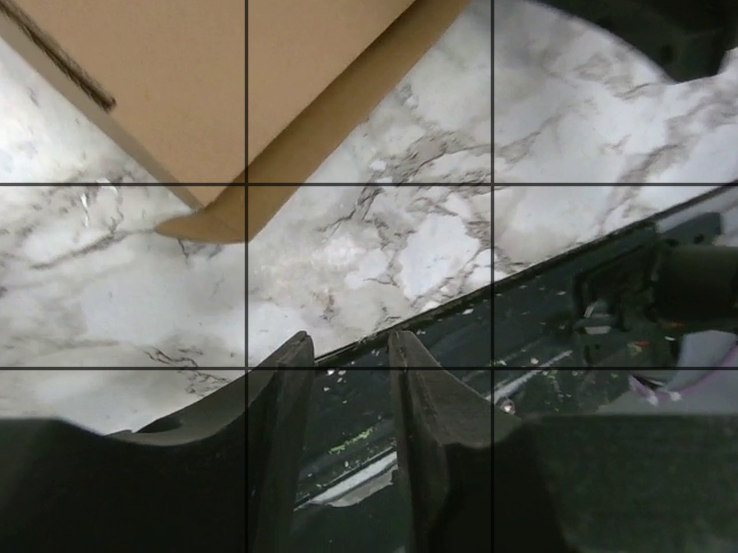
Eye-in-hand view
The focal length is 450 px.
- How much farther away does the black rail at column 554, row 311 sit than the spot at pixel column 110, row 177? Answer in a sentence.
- The front-to-back separation from the spot at pixel column 110, row 177 back to the black rail at column 554, row 311 is 14.2 cm.
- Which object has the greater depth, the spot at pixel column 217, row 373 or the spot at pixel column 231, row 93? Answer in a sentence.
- Between the spot at pixel column 217, row 373 and the spot at pixel column 231, row 93, the one lying at greater depth is the spot at pixel column 217, row 373.
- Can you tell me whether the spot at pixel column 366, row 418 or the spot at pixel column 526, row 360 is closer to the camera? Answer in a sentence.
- Of the spot at pixel column 366, row 418 and the spot at pixel column 526, row 360, the one in front from the camera's view is the spot at pixel column 366, row 418.
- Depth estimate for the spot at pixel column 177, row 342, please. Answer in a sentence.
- The camera is separated from the spot at pixel column 177, row 342 by 18.9 cm.
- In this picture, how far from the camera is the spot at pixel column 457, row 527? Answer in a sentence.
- The z-distance from the camera to the spot at pixel column 457, row 527 is 6.4 cm.
